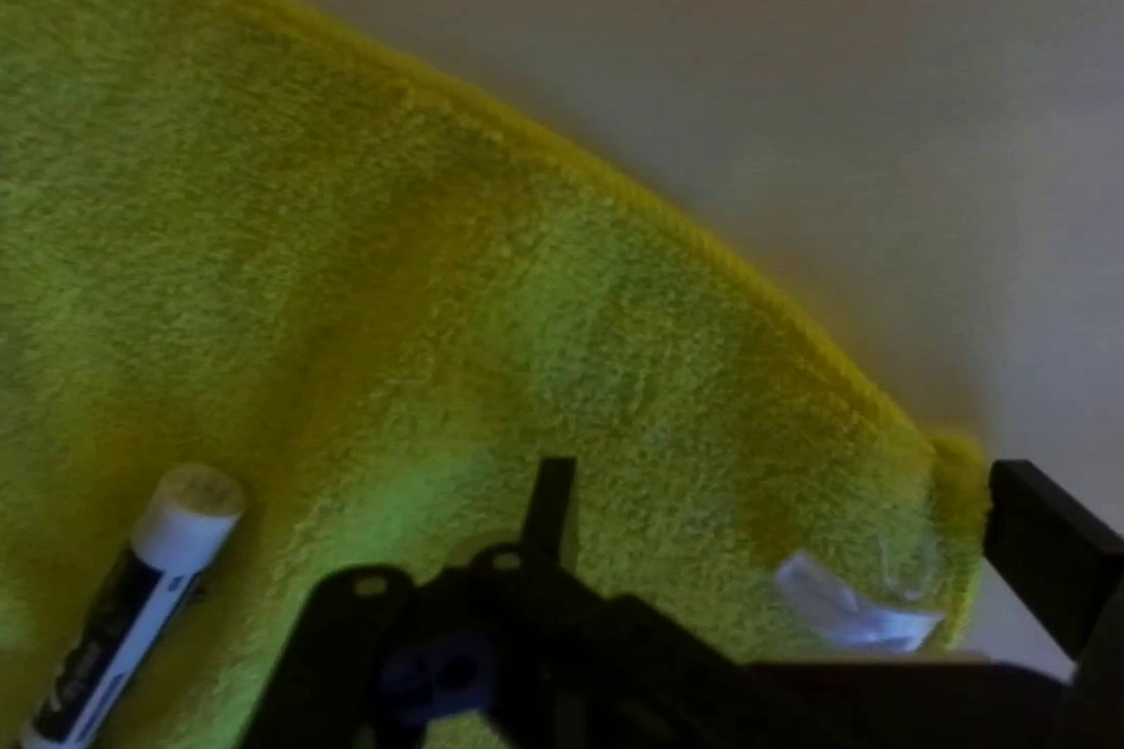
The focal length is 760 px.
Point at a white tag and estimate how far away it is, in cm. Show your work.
Location: (872, 627)
Edge pixels: (774, 579), (920, 644)
Size in the image = sqrt((920 - 774)^2 + (644 - 579)^2) = 160 px
Physical size: about 3.4 cm
Depth = focal length * physical size / size in the image = 760 * 3.4 / 160 = 16.1 cm
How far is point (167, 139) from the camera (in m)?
0.160
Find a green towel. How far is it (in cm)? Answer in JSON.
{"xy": [327, 289], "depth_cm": 16.6}
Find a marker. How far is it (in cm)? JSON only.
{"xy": [198, 502], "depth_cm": 17.1}
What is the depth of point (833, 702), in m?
0.088
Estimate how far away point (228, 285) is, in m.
0.168
